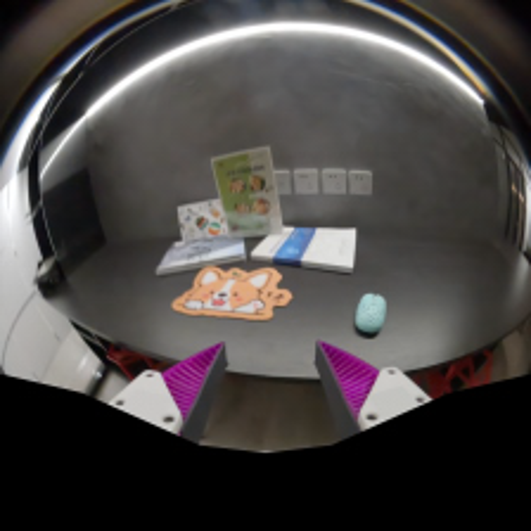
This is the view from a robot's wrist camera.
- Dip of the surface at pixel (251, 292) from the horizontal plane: 2°
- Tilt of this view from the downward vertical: 59°
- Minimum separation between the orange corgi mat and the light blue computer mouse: 5.9 inches
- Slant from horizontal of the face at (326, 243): 2°
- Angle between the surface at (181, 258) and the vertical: 87°
